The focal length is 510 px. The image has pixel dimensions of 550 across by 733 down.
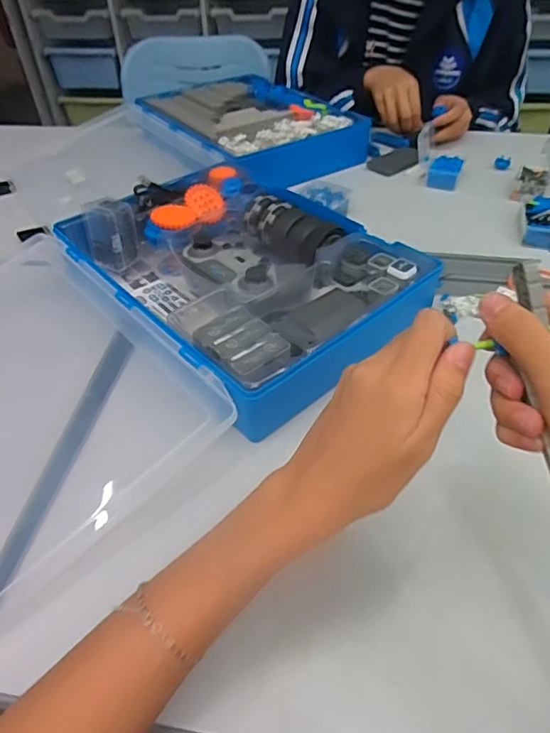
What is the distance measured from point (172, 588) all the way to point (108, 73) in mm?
2487

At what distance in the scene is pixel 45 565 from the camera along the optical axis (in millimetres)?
356

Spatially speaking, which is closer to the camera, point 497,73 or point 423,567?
point 423,567

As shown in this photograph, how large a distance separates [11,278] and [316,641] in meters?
0.48

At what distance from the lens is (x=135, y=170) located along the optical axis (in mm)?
1074

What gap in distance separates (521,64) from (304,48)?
0.43 meters

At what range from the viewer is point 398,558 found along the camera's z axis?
1.235 feet

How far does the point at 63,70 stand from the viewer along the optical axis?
2.14 metres

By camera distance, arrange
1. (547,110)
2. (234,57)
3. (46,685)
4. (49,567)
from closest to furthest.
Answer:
(46,685), (49,567), (234,57), (547,110)

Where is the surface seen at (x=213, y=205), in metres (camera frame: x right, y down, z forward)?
(-0.075, -0.196, 0.625)

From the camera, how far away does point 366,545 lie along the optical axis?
1.253 feet

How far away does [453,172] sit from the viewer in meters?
0.77

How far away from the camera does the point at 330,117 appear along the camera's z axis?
83.6cm

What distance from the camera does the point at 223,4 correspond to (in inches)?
72.47

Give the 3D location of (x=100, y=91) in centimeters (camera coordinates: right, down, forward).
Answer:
(-77.7, -122.3, 228.2)

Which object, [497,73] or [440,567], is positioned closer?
[440,567]

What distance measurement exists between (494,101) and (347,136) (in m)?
0.43

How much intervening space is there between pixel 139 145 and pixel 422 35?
0.58 metres

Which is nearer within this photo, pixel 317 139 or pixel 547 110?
pixel 317 139

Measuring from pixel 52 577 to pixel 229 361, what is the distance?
0.667 ft

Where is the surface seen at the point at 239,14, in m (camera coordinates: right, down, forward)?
(-0.127, -1.274, 1.855)

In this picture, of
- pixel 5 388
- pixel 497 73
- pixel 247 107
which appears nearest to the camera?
pixel 5 388

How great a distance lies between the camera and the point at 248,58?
1382mm
